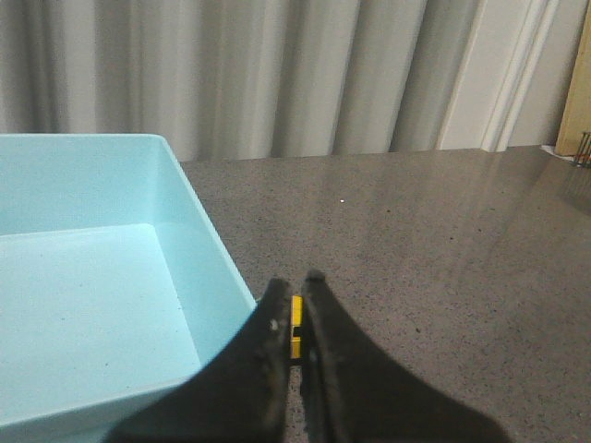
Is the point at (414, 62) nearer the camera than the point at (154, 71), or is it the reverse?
Should be the point at (154, 71).

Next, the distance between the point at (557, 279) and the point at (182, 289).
About 43.7 centimeters.

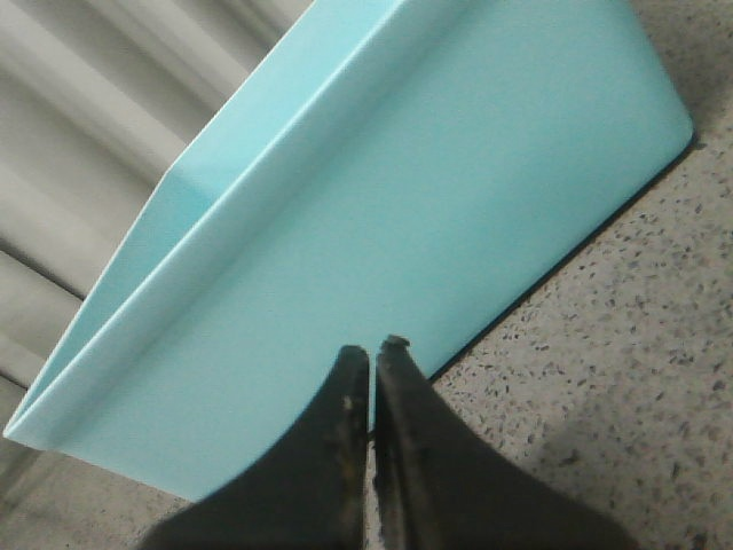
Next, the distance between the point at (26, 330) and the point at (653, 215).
About 65.9 centimeters.

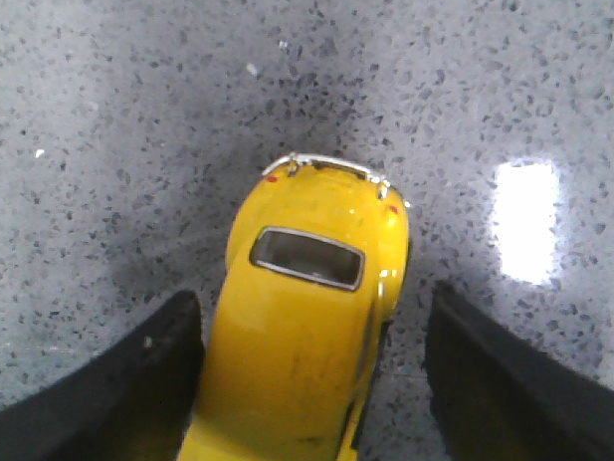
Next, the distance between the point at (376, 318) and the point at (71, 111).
About 11.1 centimeters.

